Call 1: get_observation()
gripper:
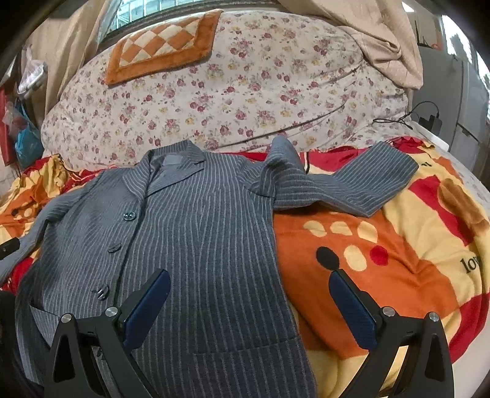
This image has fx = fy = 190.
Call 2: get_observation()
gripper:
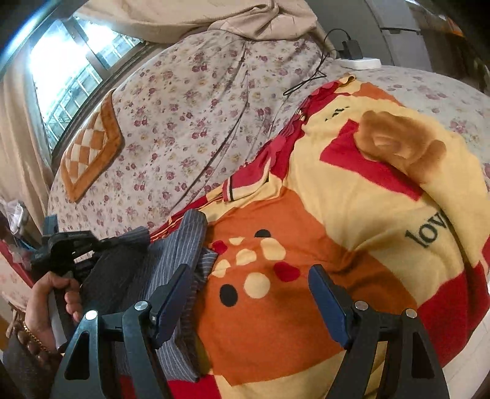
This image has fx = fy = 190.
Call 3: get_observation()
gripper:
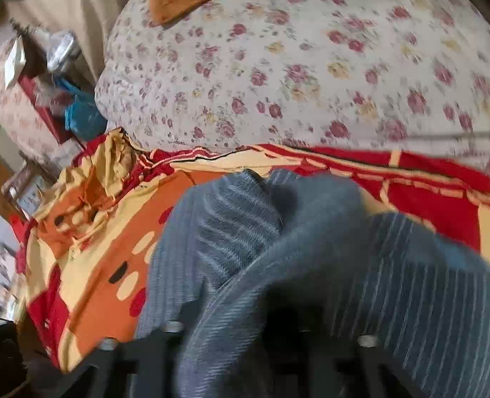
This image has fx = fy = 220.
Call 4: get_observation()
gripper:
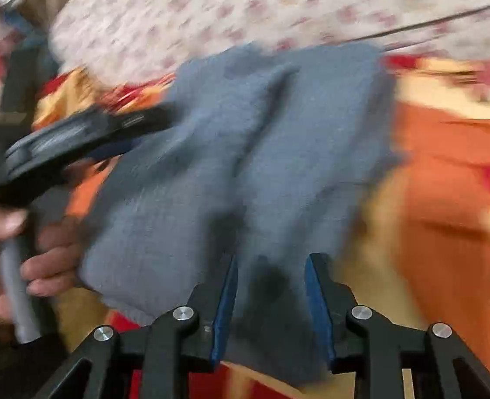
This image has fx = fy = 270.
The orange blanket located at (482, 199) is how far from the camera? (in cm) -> 13.5
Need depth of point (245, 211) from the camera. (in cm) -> 16.2
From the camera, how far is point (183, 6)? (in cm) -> 43.9
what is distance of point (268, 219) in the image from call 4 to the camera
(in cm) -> 15.1
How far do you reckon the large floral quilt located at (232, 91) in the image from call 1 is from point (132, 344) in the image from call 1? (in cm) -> 58.4
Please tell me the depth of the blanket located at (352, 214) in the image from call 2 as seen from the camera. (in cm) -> 18.3
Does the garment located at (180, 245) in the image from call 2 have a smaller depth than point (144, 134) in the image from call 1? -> Yes
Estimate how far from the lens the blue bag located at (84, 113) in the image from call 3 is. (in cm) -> 79.0
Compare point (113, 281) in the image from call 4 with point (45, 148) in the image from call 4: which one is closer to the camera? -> point (45, 148) in the image from call 4
